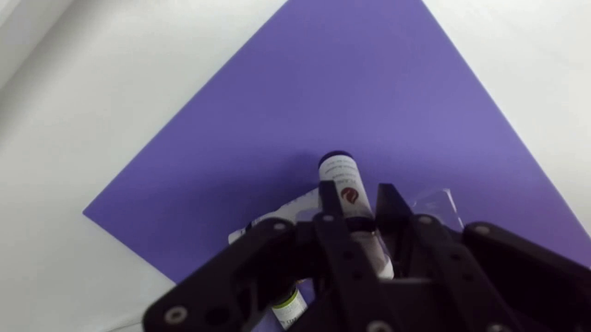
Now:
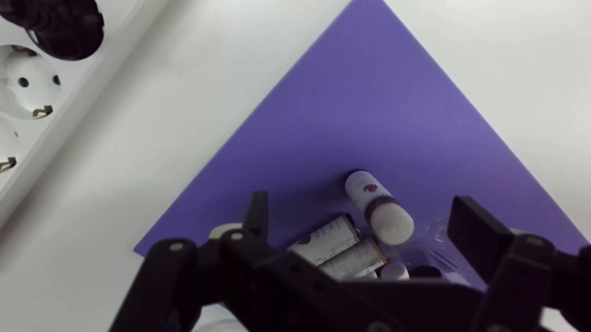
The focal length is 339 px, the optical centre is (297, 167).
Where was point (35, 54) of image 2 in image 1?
out of view
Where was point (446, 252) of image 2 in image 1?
hidden
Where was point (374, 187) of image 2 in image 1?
moved
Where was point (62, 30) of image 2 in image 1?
out of view
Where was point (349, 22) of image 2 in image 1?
out of view
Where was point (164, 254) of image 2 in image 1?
on the gripper
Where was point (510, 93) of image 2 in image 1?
[518, 65]
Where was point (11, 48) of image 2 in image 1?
out of view
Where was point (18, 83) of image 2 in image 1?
out of view
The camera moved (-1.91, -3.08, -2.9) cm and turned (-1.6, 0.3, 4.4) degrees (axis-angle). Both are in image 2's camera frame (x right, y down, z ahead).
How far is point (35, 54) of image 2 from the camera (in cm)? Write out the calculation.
Same point in image 1: out of view, so can't triangulate
Estimated depth ≈ 18.3 cm
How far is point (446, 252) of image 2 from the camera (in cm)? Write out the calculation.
Same point in image 1: hidden, so can't triangulate
Estimated depth ≈ 29.9 cm
